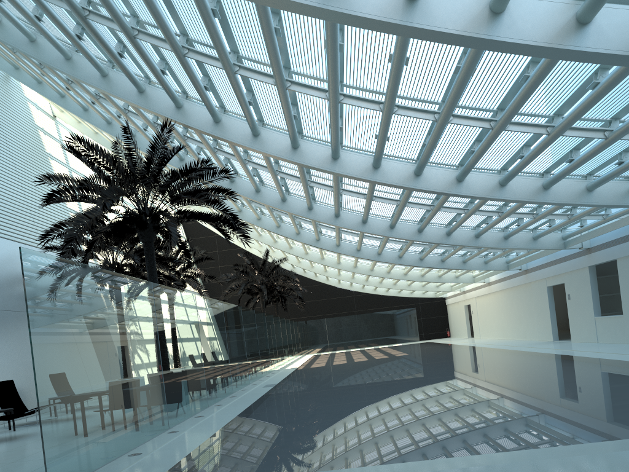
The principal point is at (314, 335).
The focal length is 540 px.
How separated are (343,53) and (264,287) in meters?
22.2

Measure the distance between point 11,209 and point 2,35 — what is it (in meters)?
7.14

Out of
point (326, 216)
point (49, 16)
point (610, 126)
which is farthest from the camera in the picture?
point (326, 216)

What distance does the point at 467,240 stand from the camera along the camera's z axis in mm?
18080

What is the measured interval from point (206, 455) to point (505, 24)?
20.6 ft

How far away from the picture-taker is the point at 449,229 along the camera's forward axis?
1759cm

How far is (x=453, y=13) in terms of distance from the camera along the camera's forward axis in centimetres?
600

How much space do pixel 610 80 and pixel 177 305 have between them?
26.9ft

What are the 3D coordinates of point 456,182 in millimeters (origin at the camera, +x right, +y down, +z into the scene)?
(3196, -3448, 12087)

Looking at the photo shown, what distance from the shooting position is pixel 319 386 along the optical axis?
1471 cm

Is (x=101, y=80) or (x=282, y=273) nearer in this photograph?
(x=101, y=80)

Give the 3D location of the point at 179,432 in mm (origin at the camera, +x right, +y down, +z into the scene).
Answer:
(-2267, 1635, 9006)

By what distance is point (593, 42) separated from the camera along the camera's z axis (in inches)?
234

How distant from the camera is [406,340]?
41572mm

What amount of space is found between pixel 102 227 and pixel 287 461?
9053mm

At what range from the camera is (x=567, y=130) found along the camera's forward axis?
29.9 feet

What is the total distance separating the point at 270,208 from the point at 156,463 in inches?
616

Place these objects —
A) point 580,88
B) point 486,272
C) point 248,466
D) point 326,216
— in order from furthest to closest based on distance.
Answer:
point 486,272 > point 326,216 > point 580,88 > point 248,466

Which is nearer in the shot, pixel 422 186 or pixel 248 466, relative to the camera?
pixel 248 466

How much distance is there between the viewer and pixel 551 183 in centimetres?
1160

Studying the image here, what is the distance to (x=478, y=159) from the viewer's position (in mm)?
10559

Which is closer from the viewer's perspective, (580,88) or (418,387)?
(580,88)

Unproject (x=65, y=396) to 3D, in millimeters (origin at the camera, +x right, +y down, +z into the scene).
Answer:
(-2876, 704, 6183)
